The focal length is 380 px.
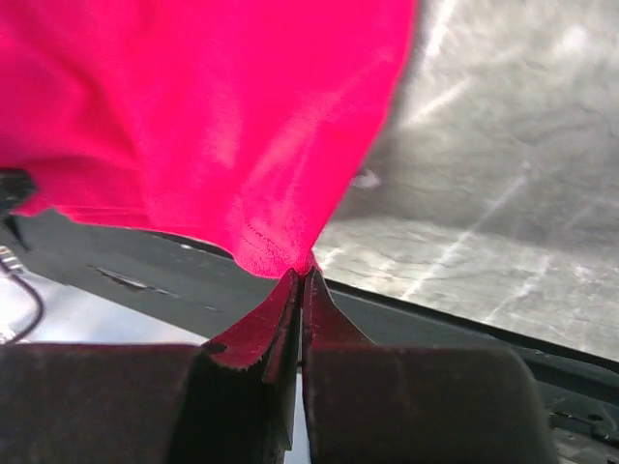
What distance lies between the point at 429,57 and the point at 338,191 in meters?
0.058

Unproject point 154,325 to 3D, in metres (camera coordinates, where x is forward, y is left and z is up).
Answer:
(0.378, 0.163, -0.095)

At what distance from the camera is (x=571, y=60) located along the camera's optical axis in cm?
10.5

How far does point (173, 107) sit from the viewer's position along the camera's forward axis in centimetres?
16.2

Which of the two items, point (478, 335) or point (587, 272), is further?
point (478, 335)

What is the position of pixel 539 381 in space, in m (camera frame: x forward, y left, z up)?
(0.185, -0.109, -0.074)

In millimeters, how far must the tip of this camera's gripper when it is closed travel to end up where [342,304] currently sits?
80

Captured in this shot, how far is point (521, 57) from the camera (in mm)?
109

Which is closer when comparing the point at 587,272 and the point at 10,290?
the point at 587,272

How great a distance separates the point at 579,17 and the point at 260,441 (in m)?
0.125

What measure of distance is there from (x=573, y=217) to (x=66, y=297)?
1.644ft

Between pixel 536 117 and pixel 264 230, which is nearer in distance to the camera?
pixel 536 117

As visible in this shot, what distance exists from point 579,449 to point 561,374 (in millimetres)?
62

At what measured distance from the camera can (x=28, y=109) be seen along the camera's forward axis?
0.173 meters

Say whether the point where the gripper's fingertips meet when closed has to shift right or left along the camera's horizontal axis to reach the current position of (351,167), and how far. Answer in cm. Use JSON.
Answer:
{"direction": "right", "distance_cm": 1.9}

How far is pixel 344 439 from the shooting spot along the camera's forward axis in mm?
29

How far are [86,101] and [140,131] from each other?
28 mm

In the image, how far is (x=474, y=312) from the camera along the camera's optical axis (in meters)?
0.185

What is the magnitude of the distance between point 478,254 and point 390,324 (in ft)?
0.244

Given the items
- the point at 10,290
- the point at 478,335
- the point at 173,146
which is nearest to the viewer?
the point at 173,146

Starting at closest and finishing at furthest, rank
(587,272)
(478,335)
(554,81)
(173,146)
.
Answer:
1. (554,81)
2. (587,272)
3. (173,146)
4. (478,335)

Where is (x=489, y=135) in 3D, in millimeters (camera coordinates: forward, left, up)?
(128, -58, 32)

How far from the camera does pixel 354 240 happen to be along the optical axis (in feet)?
0.612

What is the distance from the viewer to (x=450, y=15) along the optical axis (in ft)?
0.361

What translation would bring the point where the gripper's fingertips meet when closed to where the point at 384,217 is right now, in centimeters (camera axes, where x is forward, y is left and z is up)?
(2.1, -3.5, 2.4)

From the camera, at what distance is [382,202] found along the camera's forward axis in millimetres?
165

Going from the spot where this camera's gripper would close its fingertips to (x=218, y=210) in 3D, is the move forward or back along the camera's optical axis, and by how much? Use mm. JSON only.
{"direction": "forward", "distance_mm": 36}
